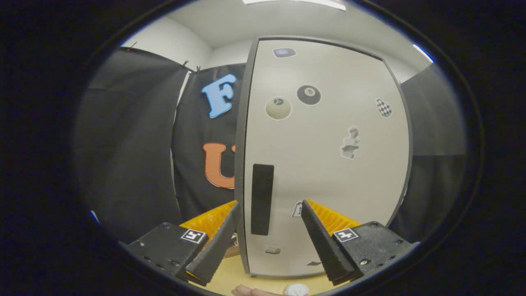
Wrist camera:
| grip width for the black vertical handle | 0.036 m |
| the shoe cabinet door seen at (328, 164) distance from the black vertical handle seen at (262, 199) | 0.136 m |
